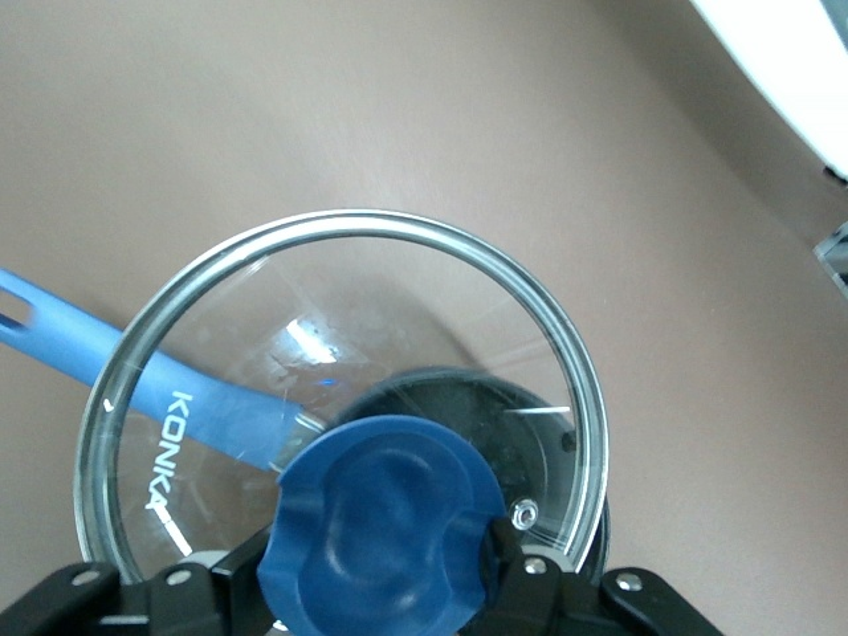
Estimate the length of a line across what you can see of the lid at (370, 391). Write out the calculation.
True size ≈ 16.4 cm
Edges: (90, 399), (598, 385)
Apparent size = √((598 - 90)² + (399 - 385)²) = 508 px
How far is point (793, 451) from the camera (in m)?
0.356
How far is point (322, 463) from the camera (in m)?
0.124
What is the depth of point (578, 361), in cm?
17.9
